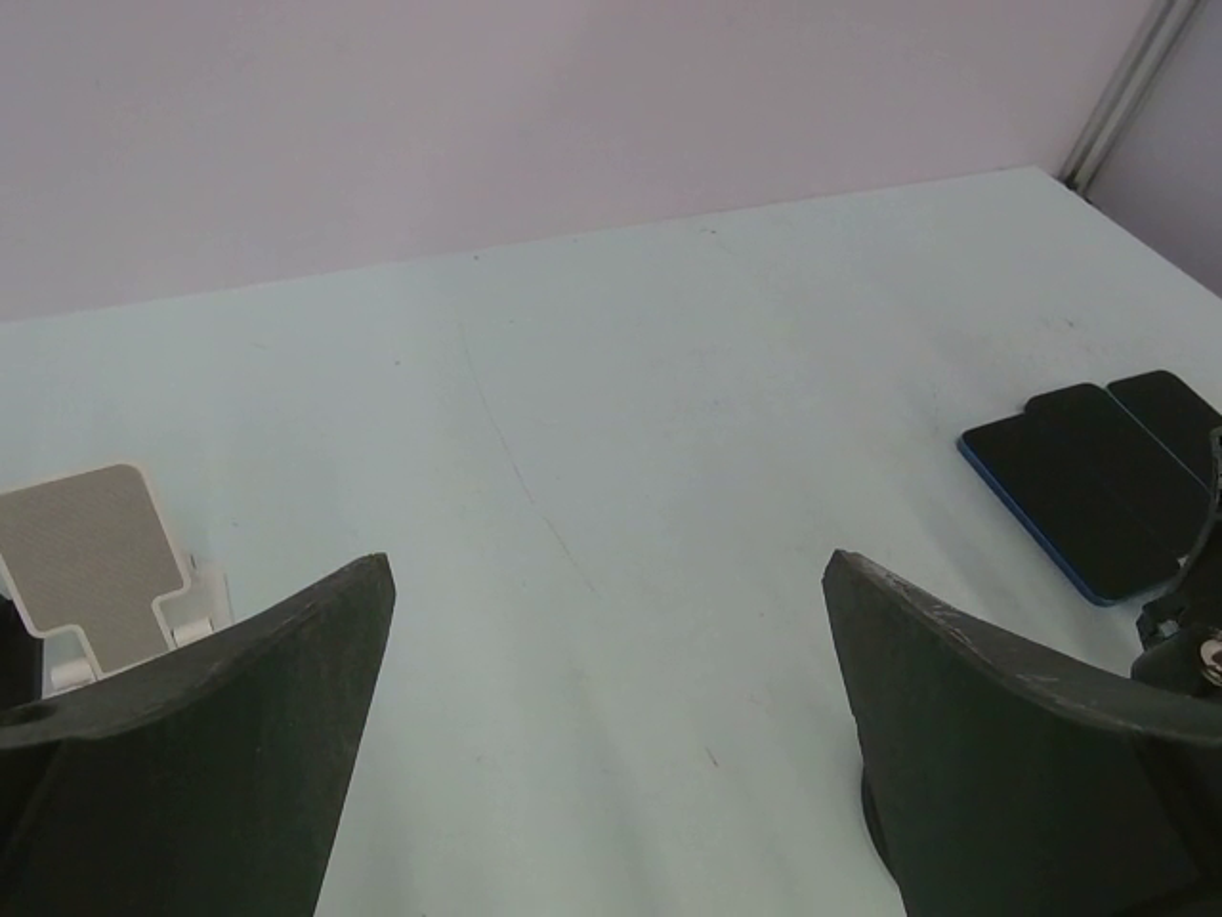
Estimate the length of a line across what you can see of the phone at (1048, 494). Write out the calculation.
True size ≈ 14.6 cm
Opposite edges: (981, 427), (1144, 590)
Apparent size = √((1144 - 981)² + (590 - 427)²) = 231 px
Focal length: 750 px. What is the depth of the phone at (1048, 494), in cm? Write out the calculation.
Depth = focal length × true size / apparent size = 750 × 14.6 / 231 = 47.4 cm
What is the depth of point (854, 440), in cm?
53.1
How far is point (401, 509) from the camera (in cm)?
46.4
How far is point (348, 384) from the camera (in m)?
0.528
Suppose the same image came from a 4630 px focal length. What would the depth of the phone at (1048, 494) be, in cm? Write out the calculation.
Depth = focal length × true size / apparent size = 4630 × 14.6 / 231 = 292.6 cm
